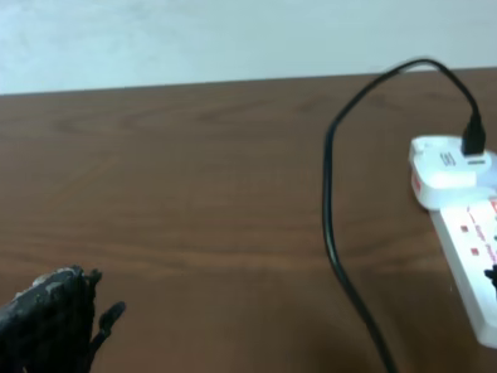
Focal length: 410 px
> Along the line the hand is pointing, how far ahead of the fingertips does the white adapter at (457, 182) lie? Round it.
8 in
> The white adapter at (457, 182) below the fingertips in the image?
no
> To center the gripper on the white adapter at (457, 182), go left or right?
right
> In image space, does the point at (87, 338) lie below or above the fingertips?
below
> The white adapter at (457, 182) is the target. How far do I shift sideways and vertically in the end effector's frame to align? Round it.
5 in right, 4 in down
